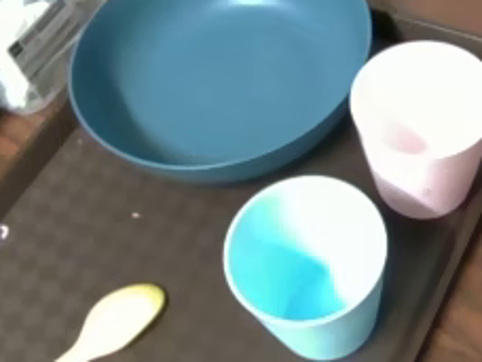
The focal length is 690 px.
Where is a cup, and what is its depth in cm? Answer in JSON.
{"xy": [303, 257], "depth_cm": 36.7}
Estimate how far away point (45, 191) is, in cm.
46.1
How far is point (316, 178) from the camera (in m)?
0.332
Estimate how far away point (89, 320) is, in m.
0.400
